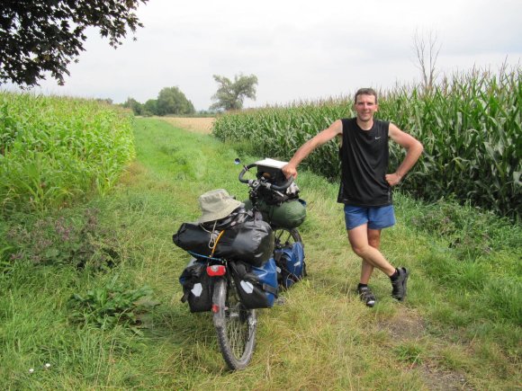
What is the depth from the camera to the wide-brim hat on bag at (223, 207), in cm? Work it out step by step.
Opposite edges: (201, 213), (243, 203)
True size parallel to the image plane ≈ 29.8 cm
Size in the image = √((243 - 201)² + (213 - 203)²) = 43 px
Focal length ≈ 400 px
Distance from the camera = focal length · true size / size in the image = 400 · 29.8 / 43 = 277.2 cm
